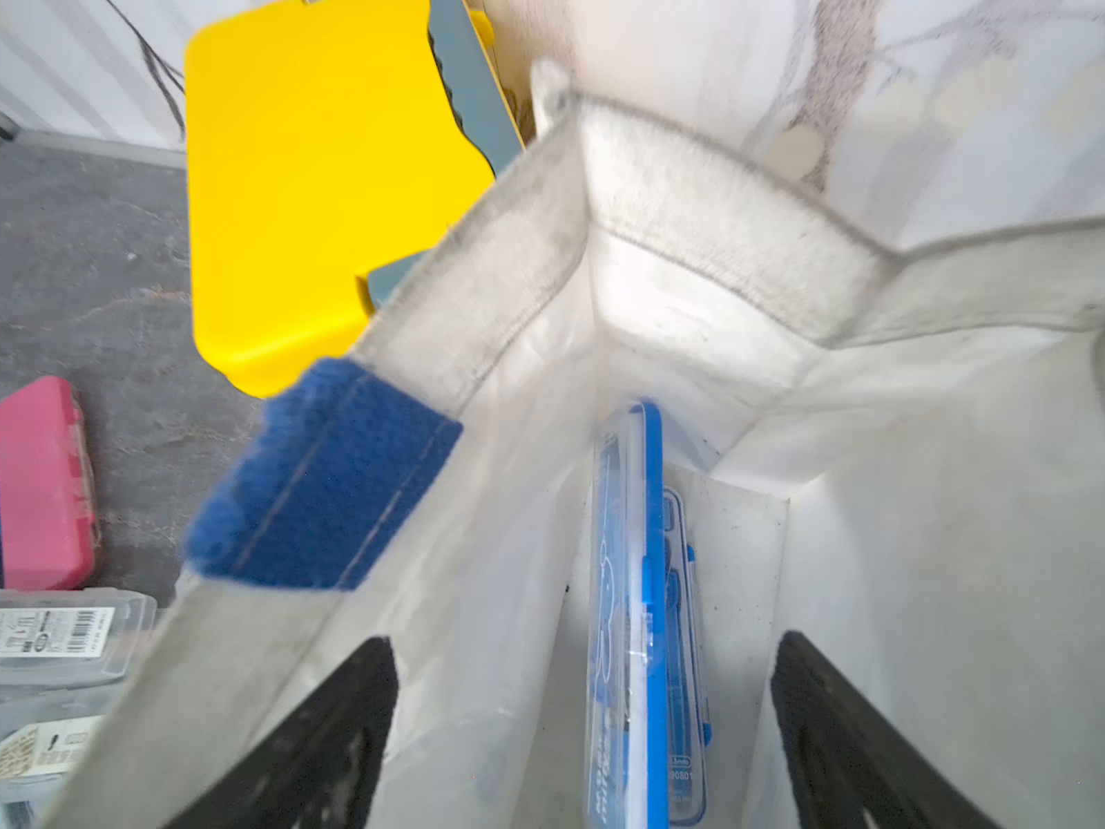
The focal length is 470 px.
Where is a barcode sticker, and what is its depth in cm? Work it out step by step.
Pixel: (47, 747)
Opposite edges: (41, 722), (48, 774)
Size in the image = sqrt((48 - 41)^2 + (774 - 722)^2) = 52 px
True size: about 2.7 cm
Depth = focal length * true size / size in the image = 470 * 2.7 / 52 = 24.4 cm
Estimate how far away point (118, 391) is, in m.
0.39
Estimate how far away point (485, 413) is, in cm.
11.9
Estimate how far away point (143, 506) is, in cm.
34.6
